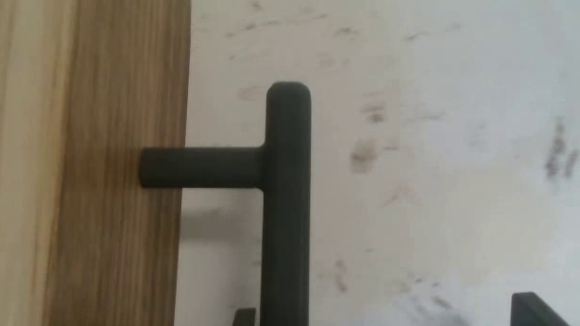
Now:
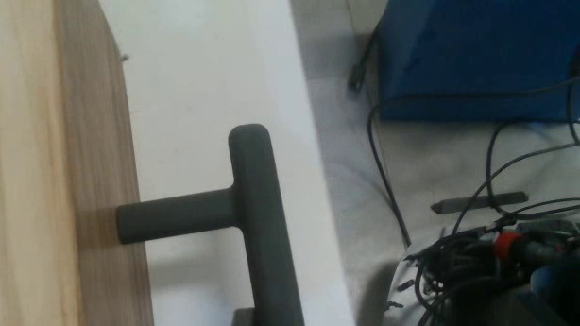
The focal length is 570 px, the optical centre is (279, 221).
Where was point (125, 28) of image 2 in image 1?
out of view
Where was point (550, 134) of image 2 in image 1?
out of view
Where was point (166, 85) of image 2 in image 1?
out of view
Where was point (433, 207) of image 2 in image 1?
out of view
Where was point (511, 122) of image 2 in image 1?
out of view
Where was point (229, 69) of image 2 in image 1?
out of view
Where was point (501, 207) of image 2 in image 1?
out of view
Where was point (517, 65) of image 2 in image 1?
out of view
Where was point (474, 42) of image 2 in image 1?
out of view
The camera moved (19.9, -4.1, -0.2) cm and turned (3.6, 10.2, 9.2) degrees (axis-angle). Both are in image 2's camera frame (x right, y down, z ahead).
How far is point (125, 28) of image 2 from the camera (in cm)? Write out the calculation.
Match in image 1: out of view, so can't triangulate
Depth ≈ 29.0 cm
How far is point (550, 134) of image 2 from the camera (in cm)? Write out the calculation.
Match in image 1: out of view, so can't triangulate
Depth ≈ 89.7 cm
